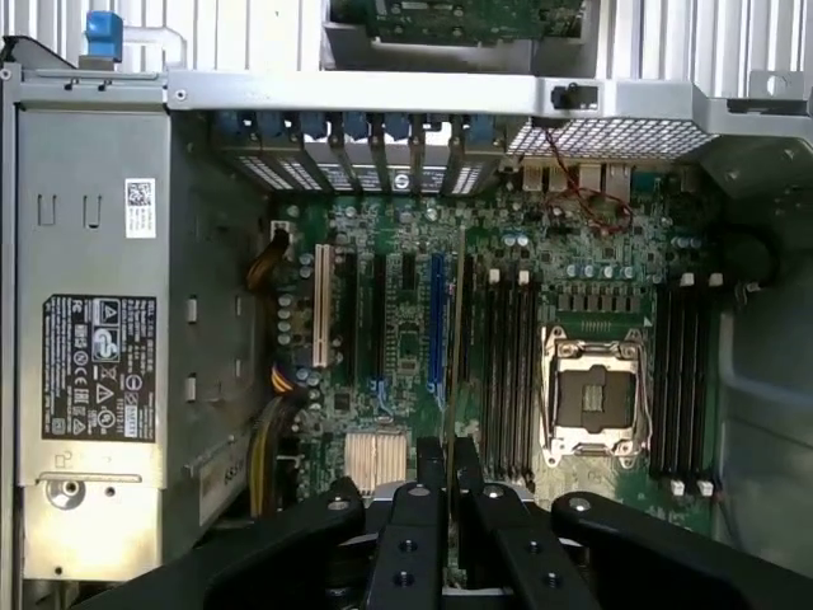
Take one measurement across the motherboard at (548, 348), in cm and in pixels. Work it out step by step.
Actual span ~ 31.4 cm
Endpoints: (275, 343), (711, 351)
Span in the image = sqrt((711 - 275)**2 + (351 - 343)**2) = 436 px
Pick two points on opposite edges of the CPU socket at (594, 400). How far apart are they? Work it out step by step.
Actual span ~ 8.2 cm
Endpoints: (594, 341), (594, 454)
Span in the image = 454 - 341 = 113 px
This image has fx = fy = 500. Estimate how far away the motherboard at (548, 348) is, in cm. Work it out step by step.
Depth = focal length * actual span / span in the image = 500 * 31.4 / 436 = 36.0 cm
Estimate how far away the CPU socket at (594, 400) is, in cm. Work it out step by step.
Depth = focal length * actual span / span in the image = 500 * 8.2 / 113 = 36.3 cm
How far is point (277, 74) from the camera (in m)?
0.209
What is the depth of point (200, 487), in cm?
25.8
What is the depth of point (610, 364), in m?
0.357
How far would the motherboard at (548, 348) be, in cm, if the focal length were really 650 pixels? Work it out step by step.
Depth = focal length * actual span / span in the image = 650 * 31.4 / 436 = 46.8 cm
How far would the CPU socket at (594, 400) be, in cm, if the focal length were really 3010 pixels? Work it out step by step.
Depth = focal length * actual span / span in the image = 3010 * 8.2 / 113 = 218.4 cm
